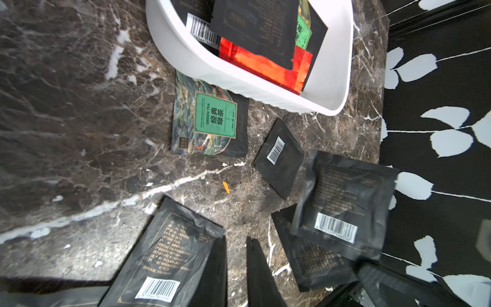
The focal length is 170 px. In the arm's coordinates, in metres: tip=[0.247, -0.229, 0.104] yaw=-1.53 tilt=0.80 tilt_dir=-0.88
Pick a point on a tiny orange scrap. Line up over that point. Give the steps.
Tiny orange scrap: pixel (226, 187)
Going straight down, the gripper lands at: (183, 204)
Error right in the image ~ 0.050 m
Error up in the image ~ 0.009 m
Image right, in the arm's axes = (cos(yaw), sin(yaw)) = (cos(-1.53), sin(-1.53)) = (0.041, -0.999)
Image up, in the arm's axes = (-sin(yaw), cos(yaw)) = (0.999, 0.041)
Move = error right * image right + error up * image up = 0.050 * (0.041, -0.999) + 0.009 * (0.999, 0.041) = (0.011, -0.050) m
New position = tip + move = (0.247, -0.229) + (0.011, -0.050) = (0.258, -0.279) m
Distance to move = sqrt(0.011**2 + (-0.050)**2) = 0.051 m
Lined up to begin with (within 0.02 m)? 0.051 >= 0.02, so no
